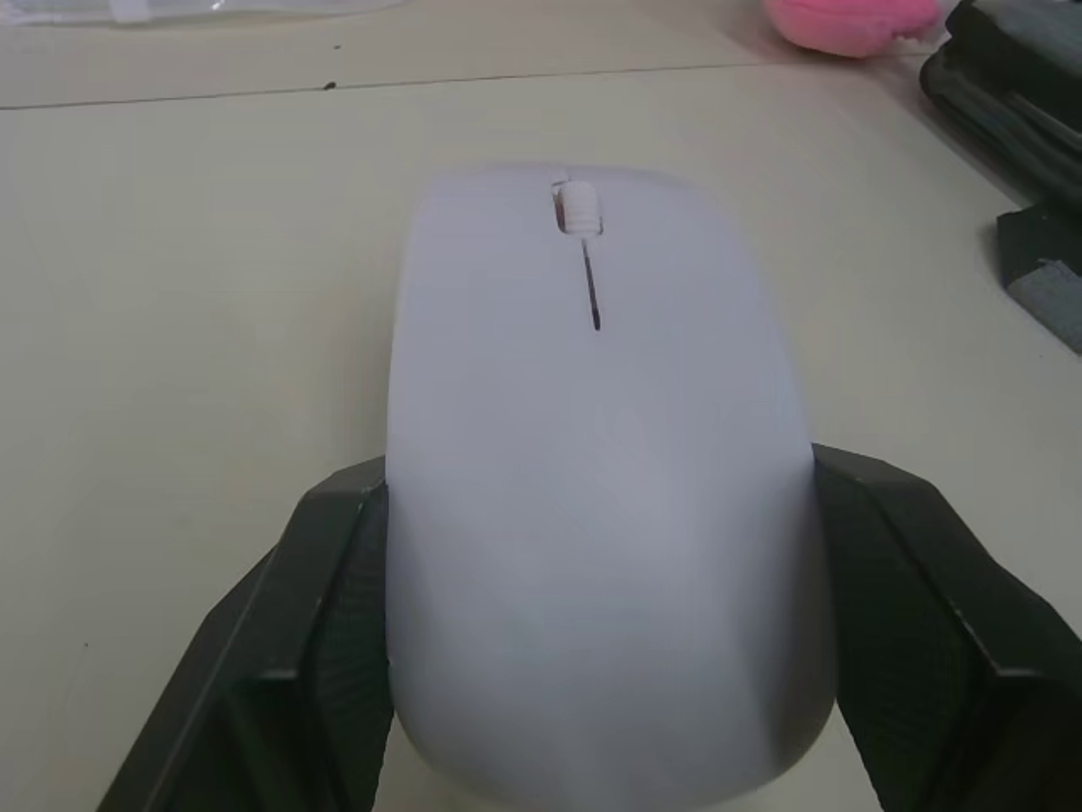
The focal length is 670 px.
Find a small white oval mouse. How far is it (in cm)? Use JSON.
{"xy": [611, 638], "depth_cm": 7.4}
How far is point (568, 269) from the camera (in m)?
0.103
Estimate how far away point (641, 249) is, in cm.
10.7
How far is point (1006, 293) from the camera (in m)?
0.213
